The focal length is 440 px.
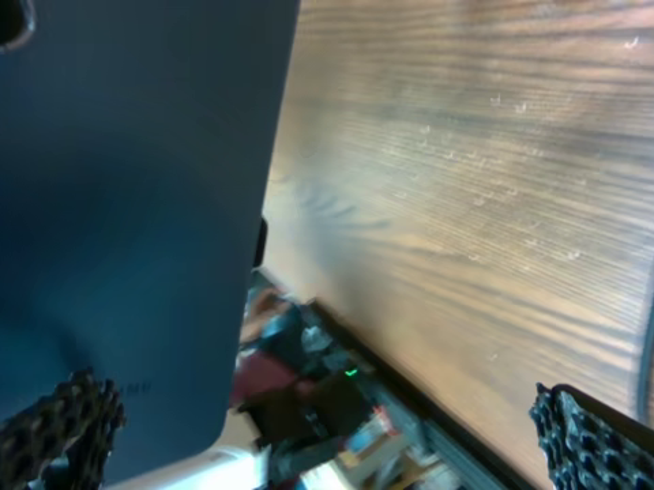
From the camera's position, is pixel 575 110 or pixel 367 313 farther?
pixel 367 313

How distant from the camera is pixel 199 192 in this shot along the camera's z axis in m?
0.110

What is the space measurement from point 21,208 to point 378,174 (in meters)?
0.247

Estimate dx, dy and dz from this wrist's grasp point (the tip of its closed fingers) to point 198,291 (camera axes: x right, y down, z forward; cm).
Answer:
(-3.6, -2.2, 2.5)

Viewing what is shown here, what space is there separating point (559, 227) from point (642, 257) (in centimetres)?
3.6

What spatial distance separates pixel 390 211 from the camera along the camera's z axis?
1.049ft

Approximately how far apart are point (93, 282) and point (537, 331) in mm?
226

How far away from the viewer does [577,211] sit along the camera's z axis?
184mm

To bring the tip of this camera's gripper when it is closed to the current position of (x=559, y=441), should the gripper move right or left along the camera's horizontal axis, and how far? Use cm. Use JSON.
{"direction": "right", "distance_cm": 4.5}

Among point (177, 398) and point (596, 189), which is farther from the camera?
point (596, 189)

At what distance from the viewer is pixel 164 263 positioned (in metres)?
0.110

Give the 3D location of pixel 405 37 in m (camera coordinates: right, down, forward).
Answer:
(0.040, -0.105, 0.221)

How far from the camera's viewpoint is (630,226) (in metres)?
0.167

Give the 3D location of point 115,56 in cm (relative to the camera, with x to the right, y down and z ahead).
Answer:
(-4.1, -3.7, 8.7)

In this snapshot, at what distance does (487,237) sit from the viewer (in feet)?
0.795

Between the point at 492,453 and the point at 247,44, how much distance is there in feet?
1.261

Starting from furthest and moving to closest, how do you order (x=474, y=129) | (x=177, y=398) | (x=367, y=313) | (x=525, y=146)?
(x=367, y=313) > (x=474, y=129) > (x=525, y=146) > (x=177, y=398)

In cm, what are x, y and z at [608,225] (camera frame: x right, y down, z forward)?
(11.3, -0.8, 17.5)

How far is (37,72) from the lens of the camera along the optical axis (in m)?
0.079

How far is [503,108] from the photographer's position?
0.626 ft

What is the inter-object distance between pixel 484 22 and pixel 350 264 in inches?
11.18

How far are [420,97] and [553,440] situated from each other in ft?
0.610

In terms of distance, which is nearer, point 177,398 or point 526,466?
point 177,398

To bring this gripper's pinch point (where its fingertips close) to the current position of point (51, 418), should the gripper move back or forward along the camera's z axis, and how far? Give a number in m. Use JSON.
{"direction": "back", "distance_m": 0.021}

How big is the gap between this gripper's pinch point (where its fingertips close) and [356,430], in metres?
0.421

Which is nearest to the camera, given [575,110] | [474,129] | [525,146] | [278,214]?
[575,110]

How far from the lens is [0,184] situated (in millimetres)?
82
